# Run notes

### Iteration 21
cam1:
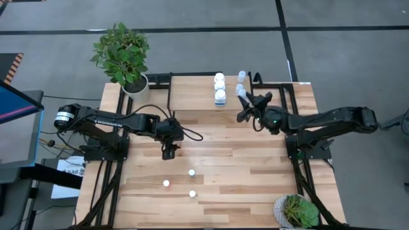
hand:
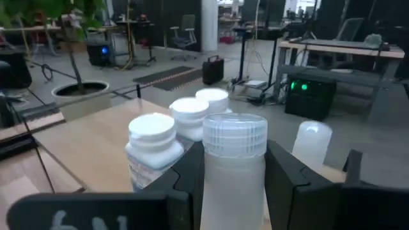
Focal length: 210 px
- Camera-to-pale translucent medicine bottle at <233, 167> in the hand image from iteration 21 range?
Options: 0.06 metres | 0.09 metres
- 0.09 metres
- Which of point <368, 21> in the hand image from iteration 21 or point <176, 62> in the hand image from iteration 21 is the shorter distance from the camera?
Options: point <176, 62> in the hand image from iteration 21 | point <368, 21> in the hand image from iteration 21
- point <368, 21> in the hand image from iteration 21

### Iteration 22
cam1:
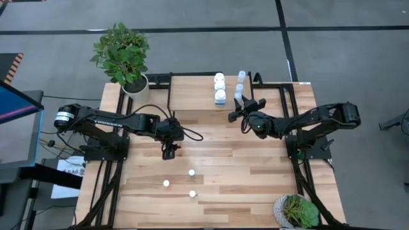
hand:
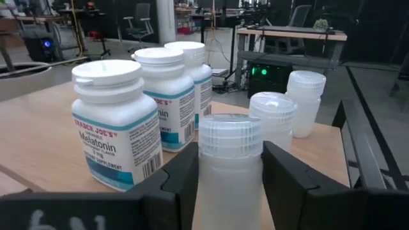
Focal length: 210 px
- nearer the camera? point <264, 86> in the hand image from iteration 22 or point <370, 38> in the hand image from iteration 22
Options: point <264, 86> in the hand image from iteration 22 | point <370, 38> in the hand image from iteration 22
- point <264, 86> in the hand image from iteration 22
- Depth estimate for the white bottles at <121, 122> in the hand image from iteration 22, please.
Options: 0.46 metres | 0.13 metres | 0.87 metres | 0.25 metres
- 0.13 metres
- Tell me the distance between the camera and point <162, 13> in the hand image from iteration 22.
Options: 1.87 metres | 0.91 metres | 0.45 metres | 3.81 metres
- 3.81 metres
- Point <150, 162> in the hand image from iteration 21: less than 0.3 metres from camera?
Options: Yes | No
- Yes
